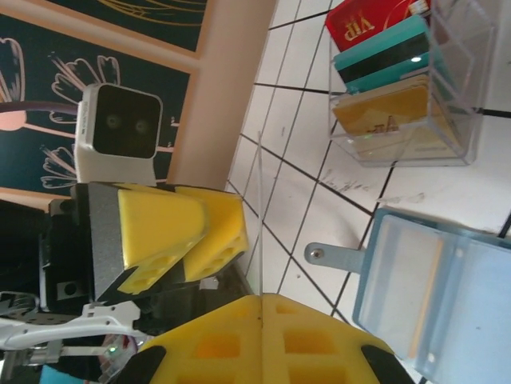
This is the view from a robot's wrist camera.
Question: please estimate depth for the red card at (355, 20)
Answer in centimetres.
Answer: Roughly 24.0 cm from the viewpoint.

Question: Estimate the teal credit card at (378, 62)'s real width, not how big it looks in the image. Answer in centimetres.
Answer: Approximately 3.7 cm.

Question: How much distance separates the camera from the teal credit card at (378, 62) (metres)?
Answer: Maybe 0.226 m.

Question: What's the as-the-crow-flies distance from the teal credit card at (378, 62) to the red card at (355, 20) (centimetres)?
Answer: ~4.2 cm

